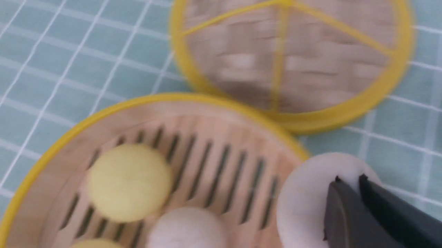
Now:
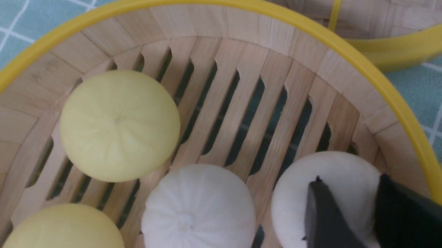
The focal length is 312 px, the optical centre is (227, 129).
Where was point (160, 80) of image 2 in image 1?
[156, 146]
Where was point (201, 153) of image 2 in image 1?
[187, 198]
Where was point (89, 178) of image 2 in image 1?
[106, 221]
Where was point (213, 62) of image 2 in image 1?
[193, 132]
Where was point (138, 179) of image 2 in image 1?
[142, 219]
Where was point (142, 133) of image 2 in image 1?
[144, 187]
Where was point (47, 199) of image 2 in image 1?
[75, 237]
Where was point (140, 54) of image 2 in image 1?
[141, 129]
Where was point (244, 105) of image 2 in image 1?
[216, 162]
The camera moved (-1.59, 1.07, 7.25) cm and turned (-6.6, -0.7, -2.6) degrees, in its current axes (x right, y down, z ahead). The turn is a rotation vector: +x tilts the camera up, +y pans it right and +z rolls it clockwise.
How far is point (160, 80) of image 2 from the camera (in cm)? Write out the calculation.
Match in image 1: (156, 146)
Lens distortion: small
With the camera's turn undone = (156, 146) rotated by (6.6, 0.7, 2.6) degrees = (160, 107)
Shift in y = 107 - 80 = 27 px
Pixels from centre = 107 - 129 = -22 px
Depth = (focal length · move down - pixels from centre · move ahead) / shift = (312 · 1.07 - (-22) · 7.25) / 27 = (333.84 - (-159.5)) / 27 = 493.34 / 27 = 18.3 cm
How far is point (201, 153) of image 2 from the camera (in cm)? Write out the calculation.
Match in image 1: (187, 198)
Lens distortion: small
With the camera's turn undone = (187, 198) rotated by (6.6, 0.7, 2.6) degrees = (189, 159)
Shift in x = 189 - 201 = -12 px
Pixels from centre = 189 - 227 = -38 px
Depth = (focal length · move right - pixels from centre · move ahead) / shift = (312 · (-1.59) - (-38) · 7.25) / (-12) = (-496.08 - (-275.5)) / (-12) = -220.58 / (-12) = 18.4 cm
